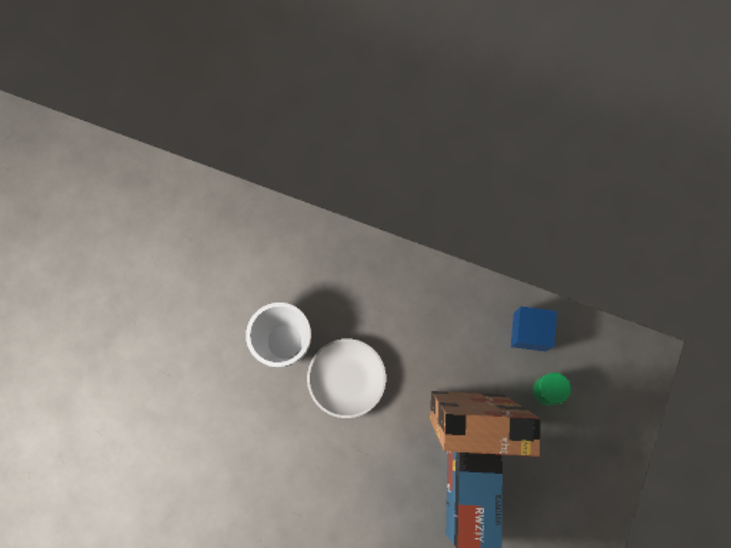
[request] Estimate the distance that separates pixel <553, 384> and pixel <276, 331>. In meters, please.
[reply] 0.344
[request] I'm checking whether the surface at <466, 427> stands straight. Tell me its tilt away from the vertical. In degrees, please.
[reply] 80
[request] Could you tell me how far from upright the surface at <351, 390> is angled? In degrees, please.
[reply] 89
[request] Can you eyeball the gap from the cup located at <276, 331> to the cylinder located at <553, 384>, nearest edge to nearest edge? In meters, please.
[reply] 0.277
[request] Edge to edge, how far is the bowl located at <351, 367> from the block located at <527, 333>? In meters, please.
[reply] 0.161
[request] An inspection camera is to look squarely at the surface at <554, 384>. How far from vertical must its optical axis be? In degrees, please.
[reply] 0
